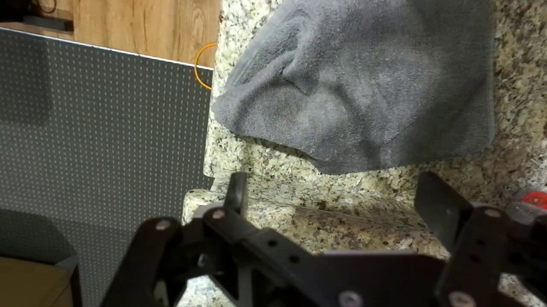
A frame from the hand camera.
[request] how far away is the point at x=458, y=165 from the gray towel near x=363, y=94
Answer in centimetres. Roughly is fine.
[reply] 22 centimetres
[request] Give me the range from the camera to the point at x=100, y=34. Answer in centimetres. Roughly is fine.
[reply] 125 centimetres
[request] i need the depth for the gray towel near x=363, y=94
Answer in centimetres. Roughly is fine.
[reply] 42 centimetres
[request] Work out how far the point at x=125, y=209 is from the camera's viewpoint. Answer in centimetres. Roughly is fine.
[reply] 159 centimetres
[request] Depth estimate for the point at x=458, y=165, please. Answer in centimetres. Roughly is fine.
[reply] 51 centimetres
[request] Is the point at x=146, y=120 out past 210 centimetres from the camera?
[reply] no
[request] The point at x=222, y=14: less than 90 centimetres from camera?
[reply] yes
